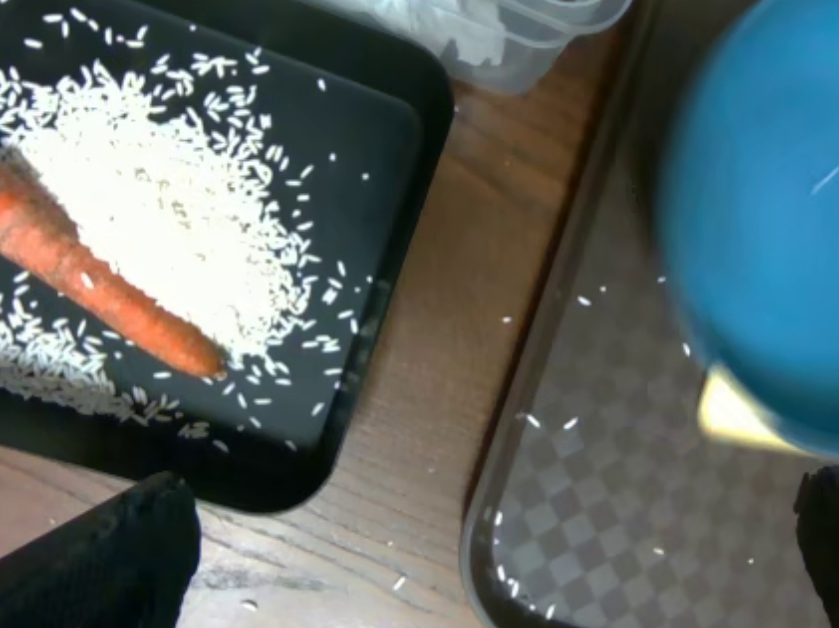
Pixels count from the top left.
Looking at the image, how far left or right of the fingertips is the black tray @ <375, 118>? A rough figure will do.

left: 52 mm

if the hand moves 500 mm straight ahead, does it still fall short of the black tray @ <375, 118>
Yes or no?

no

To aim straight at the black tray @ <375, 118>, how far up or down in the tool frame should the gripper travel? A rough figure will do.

up: 9 mm

